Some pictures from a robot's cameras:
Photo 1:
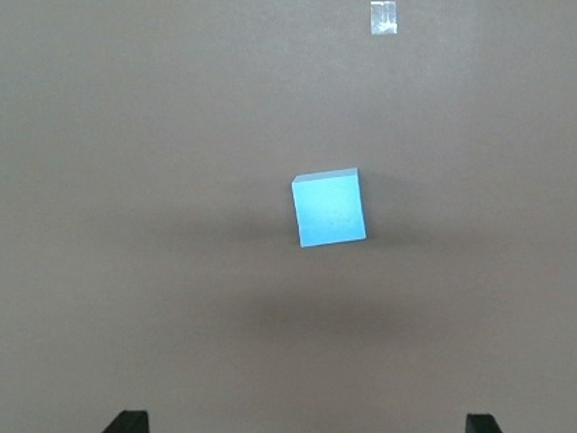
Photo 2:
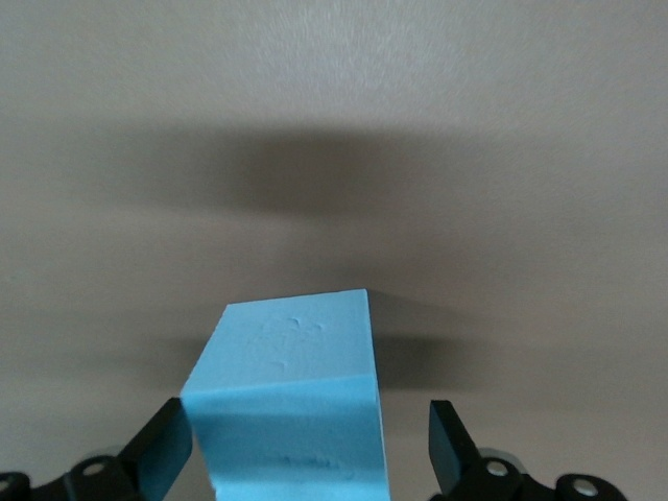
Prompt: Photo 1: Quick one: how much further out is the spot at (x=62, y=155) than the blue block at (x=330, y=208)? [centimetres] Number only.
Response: 7.8

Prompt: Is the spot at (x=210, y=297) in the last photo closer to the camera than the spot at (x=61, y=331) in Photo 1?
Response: Yes.

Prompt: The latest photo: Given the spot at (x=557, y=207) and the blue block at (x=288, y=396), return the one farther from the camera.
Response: spot at (x=557, y=207)

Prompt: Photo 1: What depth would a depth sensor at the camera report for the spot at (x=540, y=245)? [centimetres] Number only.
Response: 53.2

